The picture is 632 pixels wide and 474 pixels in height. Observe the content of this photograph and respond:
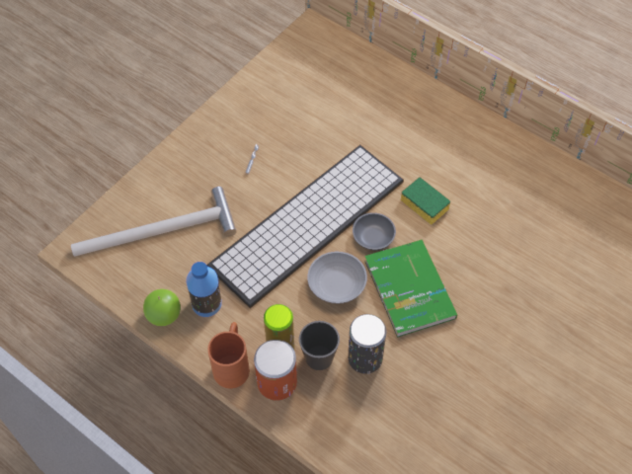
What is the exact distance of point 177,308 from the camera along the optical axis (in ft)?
5.832

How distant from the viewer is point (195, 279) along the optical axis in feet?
5.674

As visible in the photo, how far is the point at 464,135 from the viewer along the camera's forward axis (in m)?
2.054

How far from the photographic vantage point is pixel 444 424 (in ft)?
5.582

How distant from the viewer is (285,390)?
169.4cm

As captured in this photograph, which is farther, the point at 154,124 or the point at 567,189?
the point at 154,124

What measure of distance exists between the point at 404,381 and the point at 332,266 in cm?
27.8

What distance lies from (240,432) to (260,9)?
1566 millimetres

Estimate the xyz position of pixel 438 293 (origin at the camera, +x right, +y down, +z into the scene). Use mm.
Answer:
(239, 110, 1823)

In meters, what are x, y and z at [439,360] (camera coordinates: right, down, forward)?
(0.233, 0.233, 1.768)

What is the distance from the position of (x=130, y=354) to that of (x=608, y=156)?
139.7 cm

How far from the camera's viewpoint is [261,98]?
6.932 ft

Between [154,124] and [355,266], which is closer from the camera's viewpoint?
[355,266]

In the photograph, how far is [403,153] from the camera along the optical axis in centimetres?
202.8

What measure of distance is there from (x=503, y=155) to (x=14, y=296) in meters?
1.493

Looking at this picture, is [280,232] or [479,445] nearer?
[479,445]

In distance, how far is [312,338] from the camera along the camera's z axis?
175.7 cm
